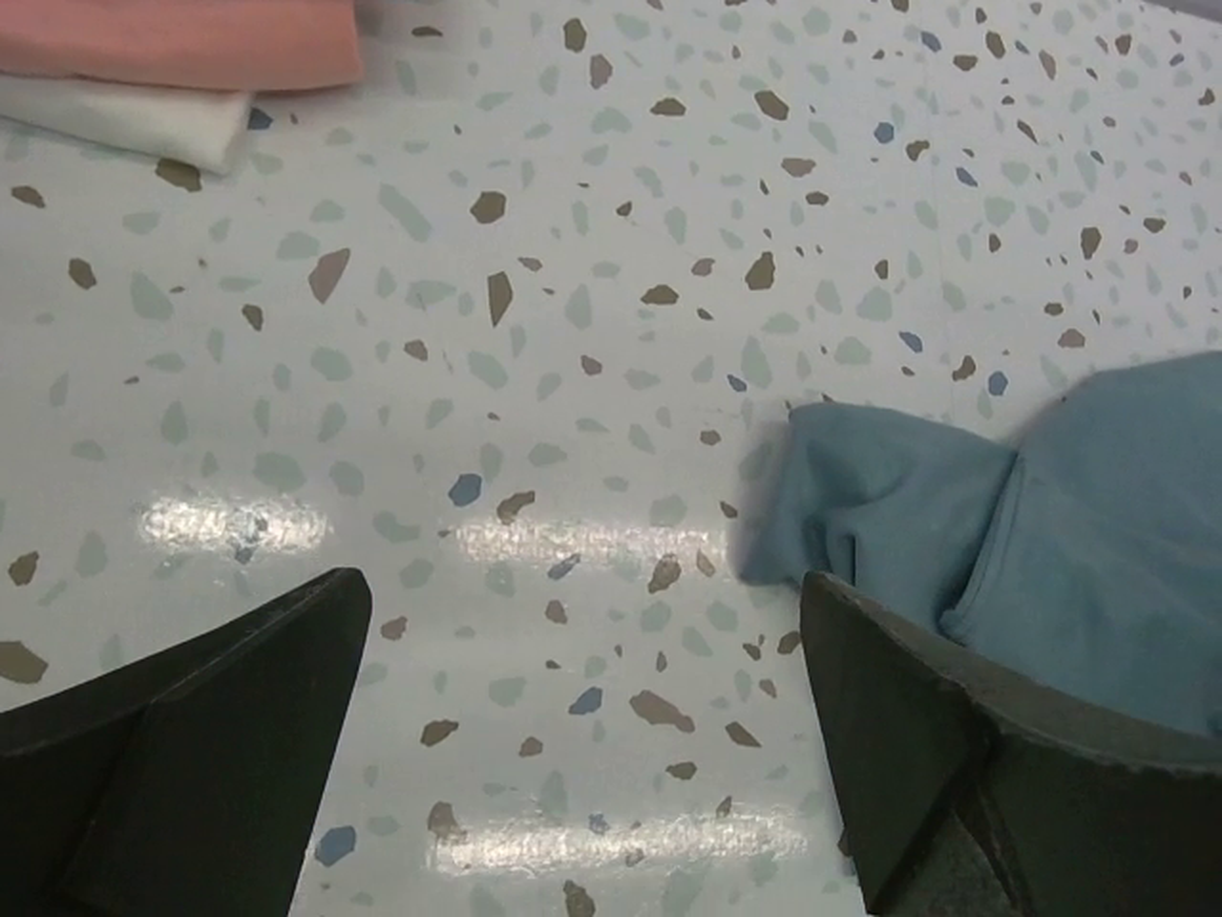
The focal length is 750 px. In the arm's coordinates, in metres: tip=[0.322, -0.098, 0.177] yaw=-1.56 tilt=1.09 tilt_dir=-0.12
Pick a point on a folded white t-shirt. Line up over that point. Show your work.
Folded white t-shirt: at (136, 117)
Going straight down, the gripper lands at: (494, 613)
Gap right in the image ≈ -0.154 m
Gap up in the image ≈ 0.192 m
Image right, in the arm's axes = (cos(yaw), sin(yaw)) = (cos(-1.56), sin(-1.56)) = (0.011, -1.000)
Image up, in the arm's axes = (-sin(yaw), cos(yaw)) = (1.000, 0.011)
Move = gap right × image right + gap up × image up = -0.154 × (0.011, -1.000) + 0.192 × (1.000, 0.011) = (0.190, 0.156) m
Target = tip + move = (0.322, -0.098) + (0.190, 0.156) = (0.512, 0.058) m
Distance to move = √(0.190² + 0.156²) = 0.246 m
Lined up to begin with (within 0.02 m)? 0.246 ≥ 0.02, so no
